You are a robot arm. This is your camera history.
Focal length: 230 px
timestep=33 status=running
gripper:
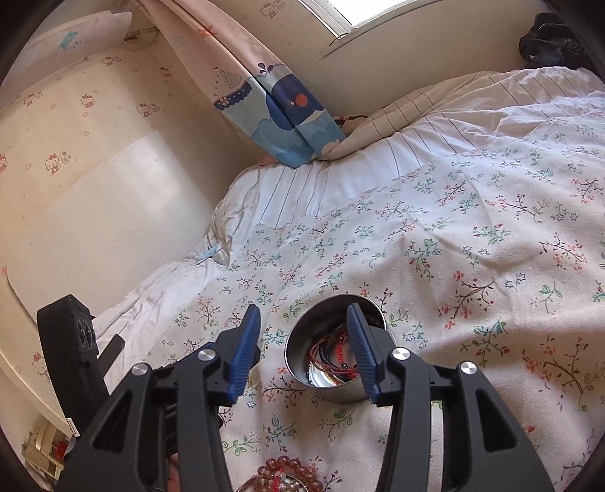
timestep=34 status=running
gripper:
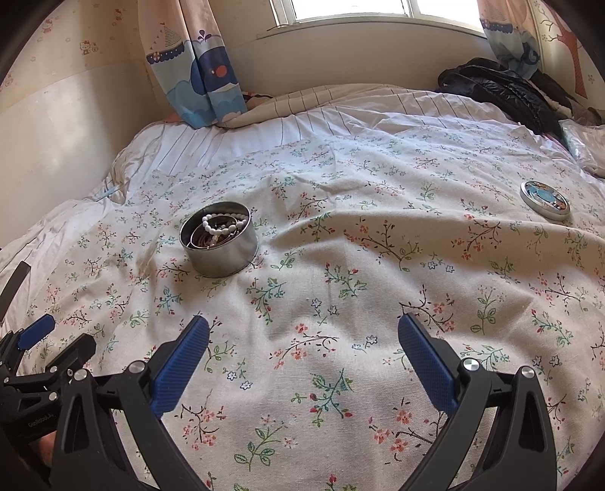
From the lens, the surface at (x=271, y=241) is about 30.4 cm away.
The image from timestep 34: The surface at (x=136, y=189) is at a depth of 54.7 cm.
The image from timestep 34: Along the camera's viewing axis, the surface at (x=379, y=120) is 55.8 cm out.
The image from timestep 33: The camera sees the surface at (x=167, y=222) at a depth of 80.6 cm.
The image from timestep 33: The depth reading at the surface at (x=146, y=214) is 74.2 cm.
